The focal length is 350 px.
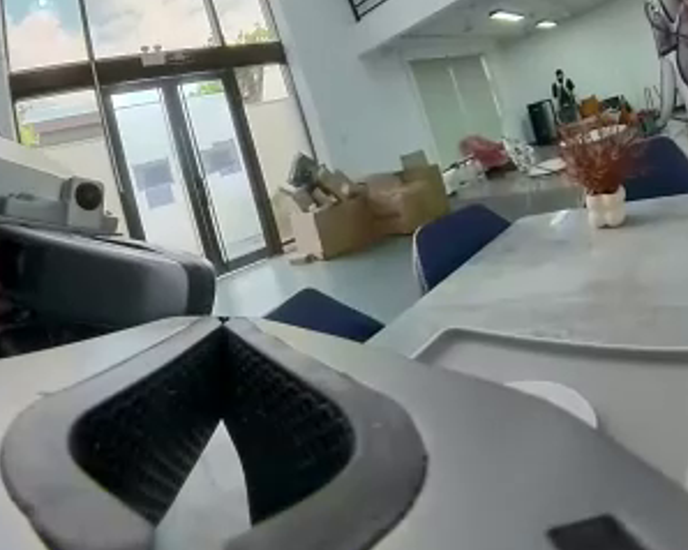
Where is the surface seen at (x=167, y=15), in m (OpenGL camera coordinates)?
(-1.891, 2.909, -2.854)

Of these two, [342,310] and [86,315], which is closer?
[86,315]

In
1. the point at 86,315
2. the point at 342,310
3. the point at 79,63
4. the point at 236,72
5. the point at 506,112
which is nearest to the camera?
the point at 86,315

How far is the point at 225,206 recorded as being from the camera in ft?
12.246

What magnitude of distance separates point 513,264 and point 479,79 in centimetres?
668.7

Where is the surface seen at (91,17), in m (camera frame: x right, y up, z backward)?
(-2.588, 2.631, -2.320)

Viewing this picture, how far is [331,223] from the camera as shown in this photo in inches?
144.99

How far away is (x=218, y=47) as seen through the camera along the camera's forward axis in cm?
331.0

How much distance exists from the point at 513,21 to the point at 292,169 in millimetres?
4308

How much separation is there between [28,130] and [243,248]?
2.708 meters

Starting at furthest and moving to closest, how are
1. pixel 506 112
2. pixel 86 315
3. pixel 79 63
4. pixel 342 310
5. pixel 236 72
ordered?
pixel 506 112 → pixel 236 72 → pixel 79 63 → pixel 342 310 → pixel 86 315

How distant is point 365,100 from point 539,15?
331.4 cm

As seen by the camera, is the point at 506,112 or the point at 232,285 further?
the point at 506,112

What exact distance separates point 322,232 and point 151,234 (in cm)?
178.5

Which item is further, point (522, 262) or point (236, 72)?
point (236, 72)

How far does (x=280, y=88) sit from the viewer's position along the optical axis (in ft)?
13.057

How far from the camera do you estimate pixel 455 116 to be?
5816 mm

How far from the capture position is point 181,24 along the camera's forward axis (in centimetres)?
298.4

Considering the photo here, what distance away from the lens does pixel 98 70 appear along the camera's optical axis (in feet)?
8.264

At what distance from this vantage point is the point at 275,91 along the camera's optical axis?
3.942 m

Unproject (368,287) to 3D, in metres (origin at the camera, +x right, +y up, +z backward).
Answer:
(0.179, -0.094, -2.767)

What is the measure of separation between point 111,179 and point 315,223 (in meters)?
2.163

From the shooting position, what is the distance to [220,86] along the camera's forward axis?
344.9cm
